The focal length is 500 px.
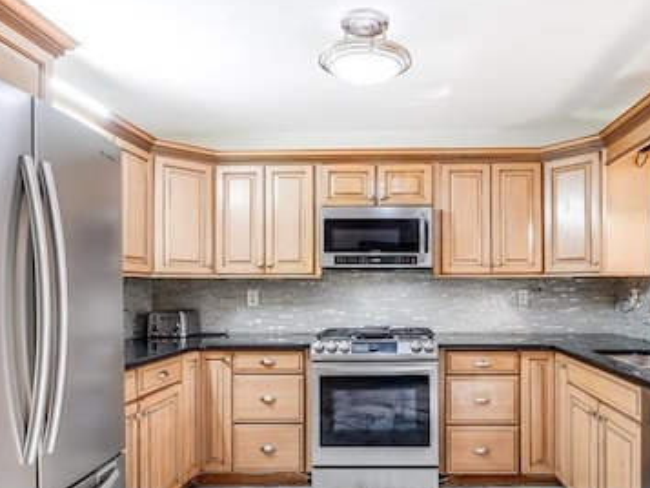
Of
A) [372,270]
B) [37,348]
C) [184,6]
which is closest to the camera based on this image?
[37,348]

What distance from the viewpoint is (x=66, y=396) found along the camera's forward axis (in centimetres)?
152

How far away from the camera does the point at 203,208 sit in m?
3.59

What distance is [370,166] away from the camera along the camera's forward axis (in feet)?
11.5

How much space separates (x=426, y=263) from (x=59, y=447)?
7.64 ft

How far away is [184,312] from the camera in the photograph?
3689 millimetres

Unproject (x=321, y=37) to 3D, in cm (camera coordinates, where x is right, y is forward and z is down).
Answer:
(1, 240, -93)

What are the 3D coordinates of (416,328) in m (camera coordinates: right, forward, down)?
(0.67, 3.54, 0.62)

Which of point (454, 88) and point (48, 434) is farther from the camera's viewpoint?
point (454, 88)

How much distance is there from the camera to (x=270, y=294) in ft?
12.6

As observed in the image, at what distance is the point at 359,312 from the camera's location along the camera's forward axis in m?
3.71

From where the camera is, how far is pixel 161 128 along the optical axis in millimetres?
3886

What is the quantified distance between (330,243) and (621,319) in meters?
2.17

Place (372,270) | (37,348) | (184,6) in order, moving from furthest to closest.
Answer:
(372,270) > (184,6) > (37,348)

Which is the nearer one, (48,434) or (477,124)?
(48,434)

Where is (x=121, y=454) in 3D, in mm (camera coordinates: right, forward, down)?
(-707, 1834, 751)

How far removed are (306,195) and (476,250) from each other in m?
1.22

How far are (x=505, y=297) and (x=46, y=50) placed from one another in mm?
2973

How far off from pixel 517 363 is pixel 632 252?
3.40ft

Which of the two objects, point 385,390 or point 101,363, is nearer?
point 101,363

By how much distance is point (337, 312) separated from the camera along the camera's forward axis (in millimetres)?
3738

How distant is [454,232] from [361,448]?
154cm

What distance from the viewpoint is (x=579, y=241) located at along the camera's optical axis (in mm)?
3098
